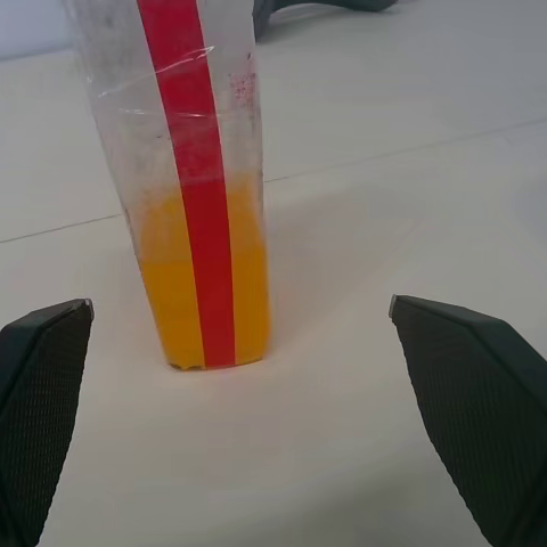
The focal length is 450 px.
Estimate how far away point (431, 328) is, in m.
0.086
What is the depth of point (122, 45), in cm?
10.9
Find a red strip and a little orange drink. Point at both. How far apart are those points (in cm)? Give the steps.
Red strip: pixel (170, 22), depth ≈ 10.5 cm
Little orange drink: pixel (170, 71), depth ≈ 11.2 cm
Gap in the image plane ≈ 0.9 cm
Depth gap = 11.2 - 10.5 = 0.7 cm
Total distance = √(gap in the image plane² + depth gap²) = √(0.9² + 0.7²) = 1.1 cm
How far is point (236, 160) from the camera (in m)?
0.126
